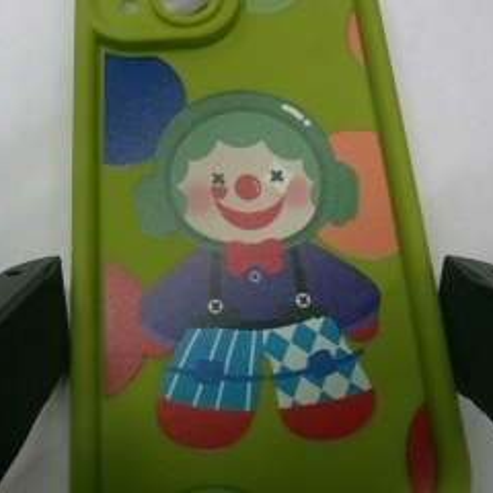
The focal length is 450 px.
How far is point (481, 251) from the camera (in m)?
0.109
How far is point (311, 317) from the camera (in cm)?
9.1
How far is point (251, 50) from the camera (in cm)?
11.0
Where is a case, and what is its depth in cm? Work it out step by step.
Position in the image: (243, 255)
Edge pixels: (74, 246), (426, 246)
Size in the image = 426 - 74 = 352 px
True size ≈ 7.3 cm
Distance from the camera = focal length · true size / size in the image = 450 · 7.3 / 352 = 9.3 cm
